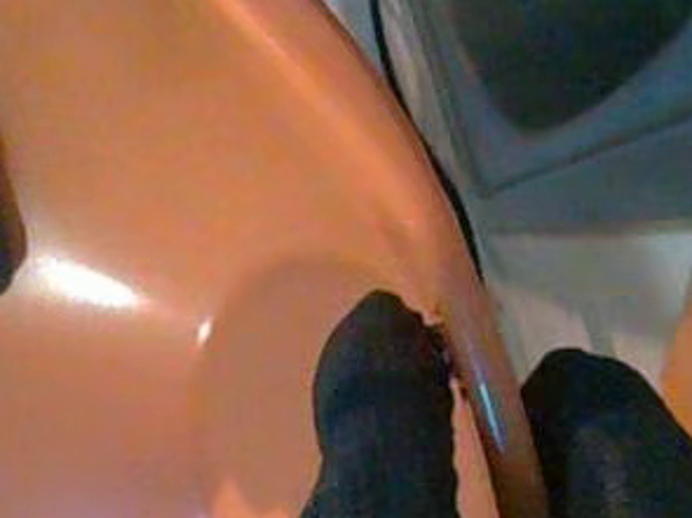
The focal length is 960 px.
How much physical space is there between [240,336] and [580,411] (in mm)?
119

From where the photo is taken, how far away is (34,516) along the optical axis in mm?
222

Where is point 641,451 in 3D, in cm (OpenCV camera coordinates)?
(2.4, 1.6, 7.3)

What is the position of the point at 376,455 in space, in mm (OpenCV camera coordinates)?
(2, 16, 73)

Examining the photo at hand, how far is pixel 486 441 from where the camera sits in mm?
83

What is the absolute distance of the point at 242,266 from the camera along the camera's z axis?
18.3 cm

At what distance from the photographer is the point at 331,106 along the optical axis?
0.092 m

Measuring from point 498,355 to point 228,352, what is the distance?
11.8 centimetres

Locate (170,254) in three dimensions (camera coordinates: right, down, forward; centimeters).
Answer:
(-3.5, 0.0, 19.3)

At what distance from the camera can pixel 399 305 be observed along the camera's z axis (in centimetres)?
9.5

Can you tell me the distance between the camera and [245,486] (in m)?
0.201

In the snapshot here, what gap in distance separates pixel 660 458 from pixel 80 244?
0.155 m

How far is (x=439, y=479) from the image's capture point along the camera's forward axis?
0.072 meters

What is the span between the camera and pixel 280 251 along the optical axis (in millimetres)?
173

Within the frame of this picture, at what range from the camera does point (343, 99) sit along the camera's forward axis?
9.2 cm
